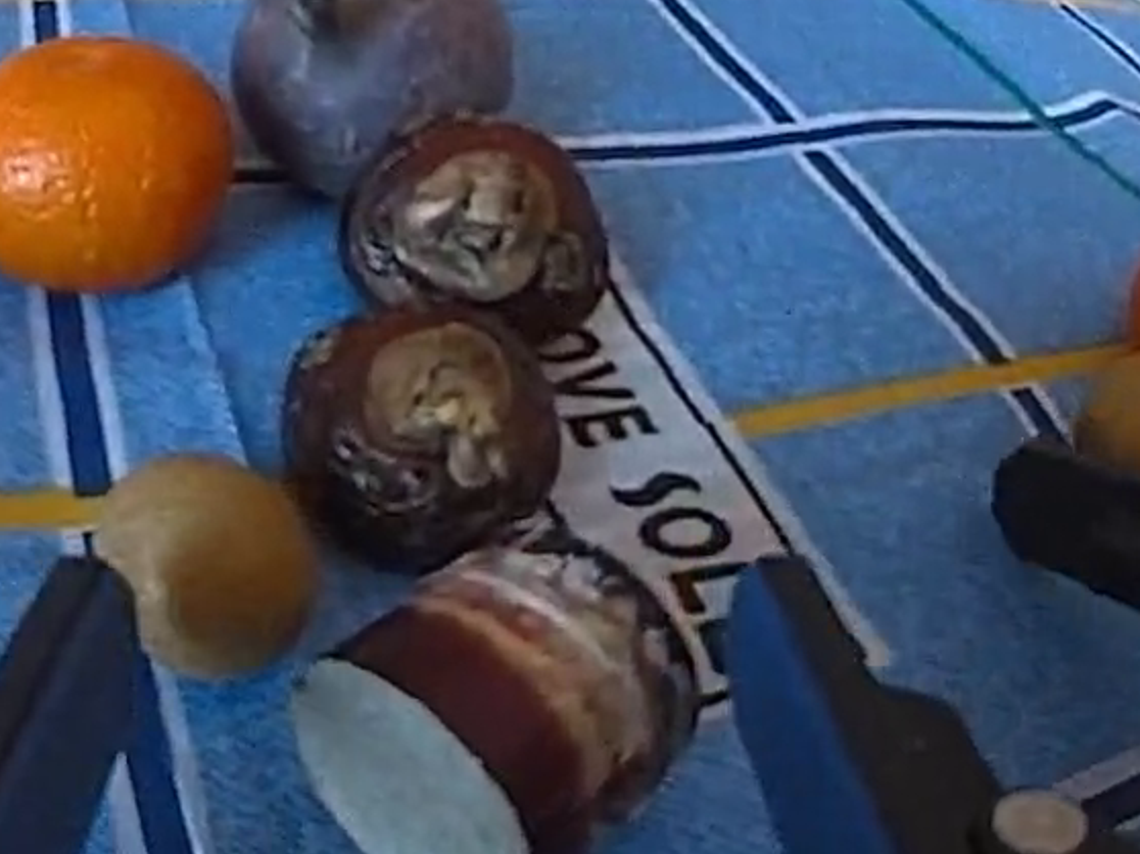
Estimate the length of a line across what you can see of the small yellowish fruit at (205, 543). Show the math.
Real span ~ 2.6 cm
Endpoints: (162, 458), (266, 662)
Apparent span = sqrt((266 - 162)**2 + (662 - 458)**2) = 229 px
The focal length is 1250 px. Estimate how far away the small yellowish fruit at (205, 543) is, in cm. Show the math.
Distance = focal length * real span / apparent span = 1250 * 2.6 / 229 = 14.2 cm
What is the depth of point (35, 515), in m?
0.158
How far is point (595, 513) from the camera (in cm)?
17.0
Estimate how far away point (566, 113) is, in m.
0.260
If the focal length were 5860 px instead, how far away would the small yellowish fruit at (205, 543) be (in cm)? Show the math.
Distance = focal length * real span / apparent span = 5860 * 2.6 / 229 = 66.5 cm
